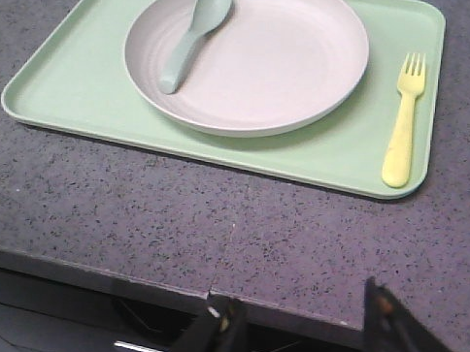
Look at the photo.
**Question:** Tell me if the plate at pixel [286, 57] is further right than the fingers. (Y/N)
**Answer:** N.

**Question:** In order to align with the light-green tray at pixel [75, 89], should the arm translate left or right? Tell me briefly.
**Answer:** The light-green tray at pixel [75, 89] lies to the gripper's left.

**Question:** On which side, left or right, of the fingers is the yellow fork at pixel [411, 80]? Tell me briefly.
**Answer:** Relative to my fingers, the yellow fork at pixel [411, 80] is on my right.

